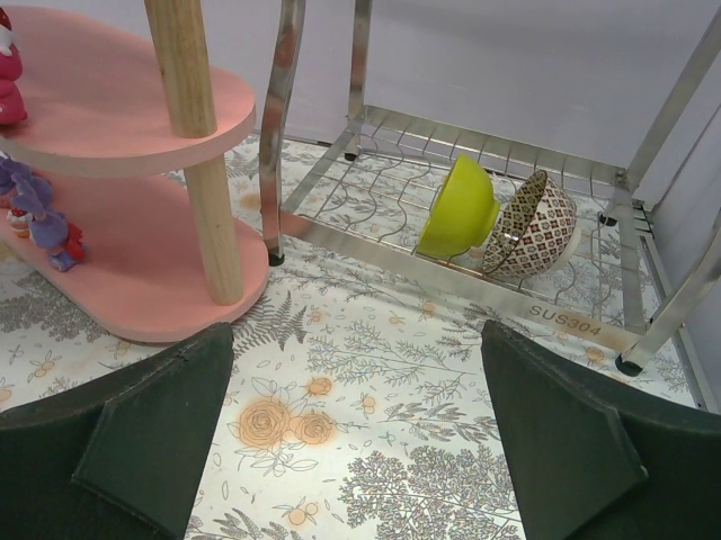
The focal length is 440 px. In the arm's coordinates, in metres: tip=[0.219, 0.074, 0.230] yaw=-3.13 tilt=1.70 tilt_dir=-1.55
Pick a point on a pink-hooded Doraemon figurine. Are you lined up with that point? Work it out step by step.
Pink-hooded Doraemon figurine: at (14, 113)
Going straight down, the gripper lands: below the picture
Offset right in the picture ≈ -0.216 m
Offset up in the picture ≈ 0.172 m
Picture right, in the arm's axes = (cos(yaw), sin(yaw)) = (cos(-3.13), sin(-3.13)) = (-1.000, -0.012)
Picture up, in the arm's axes = (-sin(yaw), cos(yaw)) = (0.012, -1.000)
Move = offset right × picture right + offset up × picture up = -0.216 × (-1.000, -0.012) + 0.172 × (0.012, -1.000) = (0.218, -0.169) m
Target = tip + move = (0.219, 0.074) + (0.218, -0.169) = (0.437, -0.095) m
Length of the move = √(0.218² + (-0.169)²) = 0.276 m
Lined up (within 0.02 m)? 0.276 ≥ 0.02, so no
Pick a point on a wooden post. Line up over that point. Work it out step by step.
Wooden post: at (176, 19)
Going straight down, the gripper lands: below the picture
Offset right in the picture ≈ -0.106 m
Offset up in the picture ≈ 0.177 m
Picture right, in the arm's axes = (cos(yaw), sin(yaw)) = (cos(-3.13), sin(-3.13)) = (-1.000, -0.012)
Picture up, in the arm's axes = (-sin(yaw), cos(yaw)) = (0.012, -1.000)
Move = offset right × picture right + offset up × picture up = -0.106 × (-1.000, -0.012) + 0.177 × (0.012, -1.000) = (0.108, -0.176) m
Target = tip + move = (0.219, 0.074) + (0.108, -0.176) = (0.327, -0.102) m
Length of the move = √(0.108² + (-0.176)²) = 0.206 m
Already lined up (within 0.02 m)? 0.206 ≥ 0.02, so no
